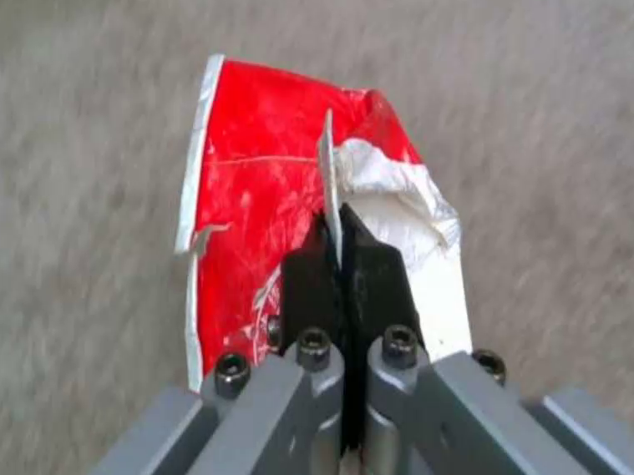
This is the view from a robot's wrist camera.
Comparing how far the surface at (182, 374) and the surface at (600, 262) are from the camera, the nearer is the surface at (182, 374).
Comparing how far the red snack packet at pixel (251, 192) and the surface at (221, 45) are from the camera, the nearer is the red snack packet at pixel (251, 192).
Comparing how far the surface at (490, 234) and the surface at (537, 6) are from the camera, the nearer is the surface at (490, 234).
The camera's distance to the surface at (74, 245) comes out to 16.4 cm.
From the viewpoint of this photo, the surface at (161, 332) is 15.4 cm away.
